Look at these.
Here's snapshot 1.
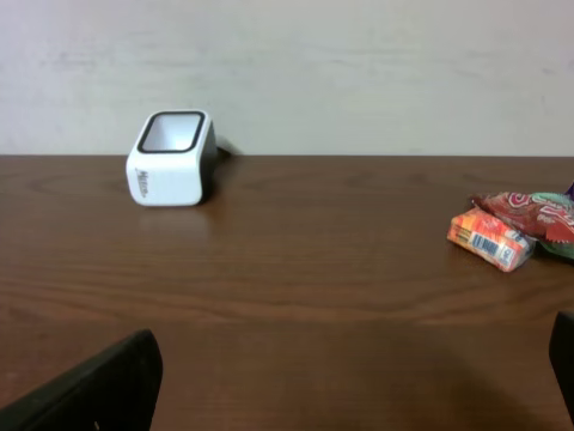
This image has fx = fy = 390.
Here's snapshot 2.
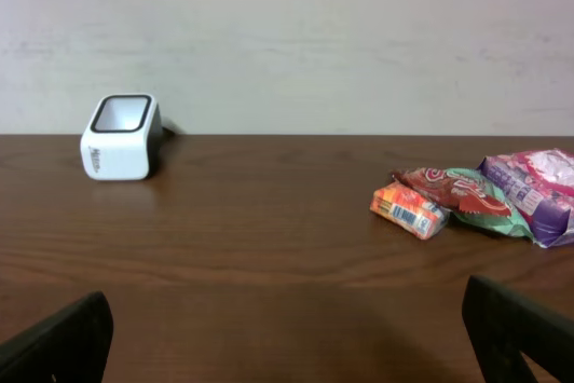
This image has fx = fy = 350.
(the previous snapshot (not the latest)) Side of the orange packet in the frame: right.
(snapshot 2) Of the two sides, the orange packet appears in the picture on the right.
